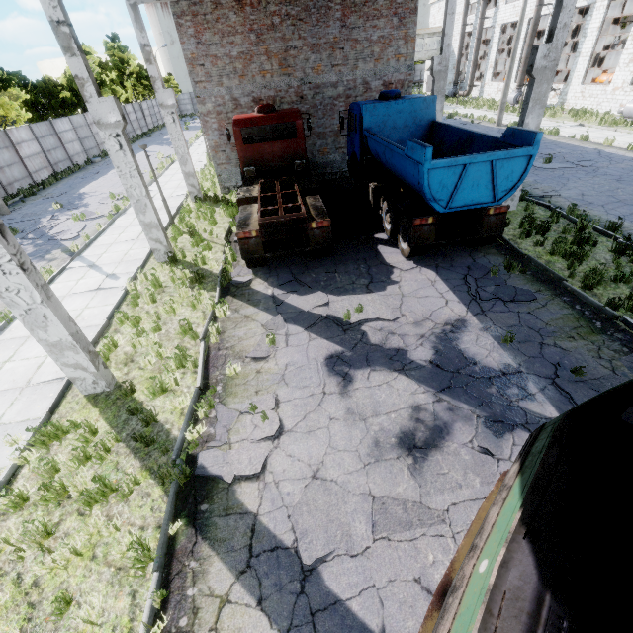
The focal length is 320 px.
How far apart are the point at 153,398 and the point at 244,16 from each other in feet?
52.8

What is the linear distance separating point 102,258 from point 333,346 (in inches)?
409

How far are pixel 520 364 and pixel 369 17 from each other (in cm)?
1631

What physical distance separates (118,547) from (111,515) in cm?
72

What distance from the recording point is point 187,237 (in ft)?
42.6

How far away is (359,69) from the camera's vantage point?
15117mm

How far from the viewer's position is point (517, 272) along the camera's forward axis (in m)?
8.63

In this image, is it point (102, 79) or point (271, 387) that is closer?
point (271, 387)

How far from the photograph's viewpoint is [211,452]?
210 inches

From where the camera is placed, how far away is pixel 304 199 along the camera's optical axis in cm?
1092

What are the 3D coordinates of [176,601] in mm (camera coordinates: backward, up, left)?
(-3844, -3465, 1700)

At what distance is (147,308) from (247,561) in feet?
23.7

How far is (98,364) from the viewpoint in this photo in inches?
252

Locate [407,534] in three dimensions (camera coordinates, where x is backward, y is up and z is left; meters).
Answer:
(-4.16, -2.87, -1.20)

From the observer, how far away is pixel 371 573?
3.86m

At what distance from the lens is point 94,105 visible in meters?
8.52

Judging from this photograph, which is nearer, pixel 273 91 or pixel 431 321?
pixel 431 321

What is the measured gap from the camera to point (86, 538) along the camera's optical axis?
172 inches

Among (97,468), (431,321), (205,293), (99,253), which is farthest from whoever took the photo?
(99,253)

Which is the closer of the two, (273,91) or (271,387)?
(271,387)

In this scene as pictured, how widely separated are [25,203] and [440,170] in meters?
25.2

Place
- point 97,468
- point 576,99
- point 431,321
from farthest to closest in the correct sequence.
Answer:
point 576,99 → point 431,321 → point 97,468

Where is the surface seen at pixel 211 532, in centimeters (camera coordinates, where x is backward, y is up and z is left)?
(-440, -300, 146)
